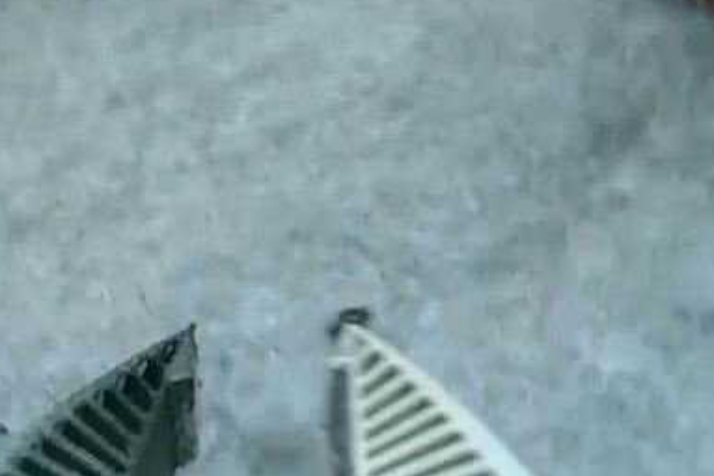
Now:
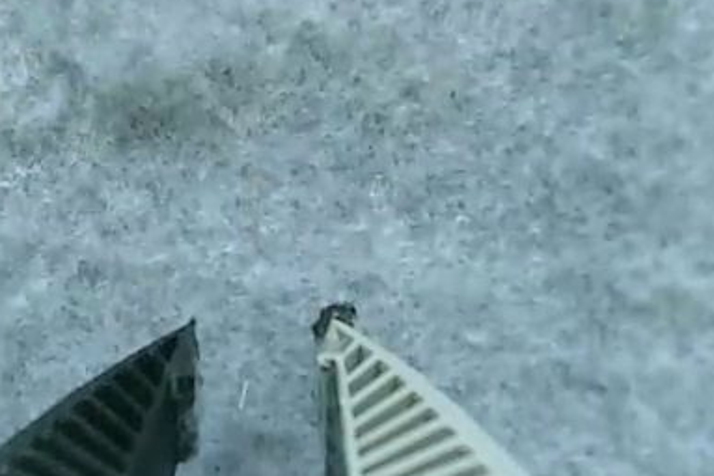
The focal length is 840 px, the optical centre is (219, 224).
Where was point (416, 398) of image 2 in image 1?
on the gripper
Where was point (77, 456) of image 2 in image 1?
on the gripper
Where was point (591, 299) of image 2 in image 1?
out of view
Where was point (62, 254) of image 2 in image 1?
out of view
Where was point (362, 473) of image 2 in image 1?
on the gripper
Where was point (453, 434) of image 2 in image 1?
on the gripper
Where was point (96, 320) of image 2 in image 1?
out of view
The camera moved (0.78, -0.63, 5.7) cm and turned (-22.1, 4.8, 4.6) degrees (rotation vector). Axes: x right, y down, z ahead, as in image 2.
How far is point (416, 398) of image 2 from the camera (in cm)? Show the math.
Match in image 1: it moves with the camera, so can't triangulate
Depth: about 10.7 cm
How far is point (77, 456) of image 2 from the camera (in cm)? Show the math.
Match in image 1: it moves with the camera, so can't triangulate
Depth: about 10.1 cm
